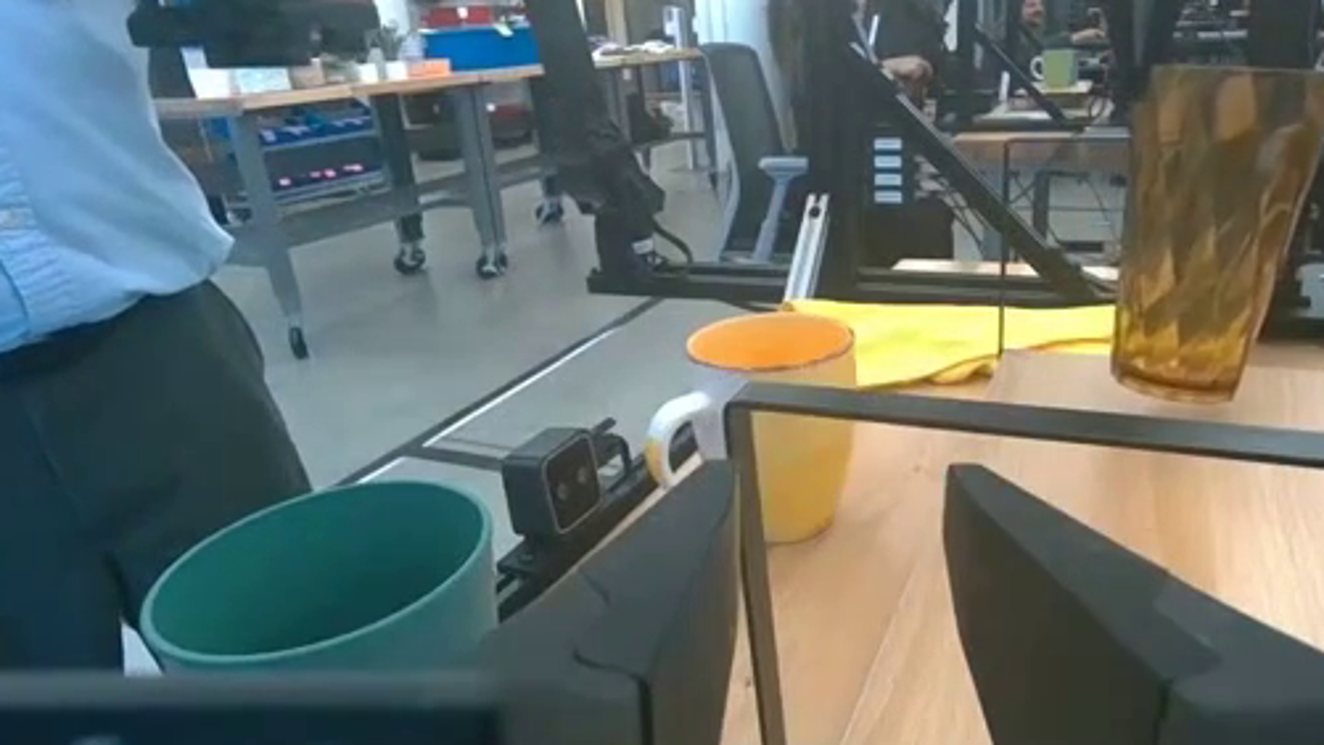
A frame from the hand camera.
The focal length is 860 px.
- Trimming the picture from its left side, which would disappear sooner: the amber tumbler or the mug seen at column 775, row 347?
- the mug
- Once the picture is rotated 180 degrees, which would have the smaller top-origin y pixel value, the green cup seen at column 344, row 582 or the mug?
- the green cup
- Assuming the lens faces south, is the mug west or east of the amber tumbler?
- east
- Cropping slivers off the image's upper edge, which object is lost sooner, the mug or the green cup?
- the mug
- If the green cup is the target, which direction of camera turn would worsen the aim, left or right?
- right
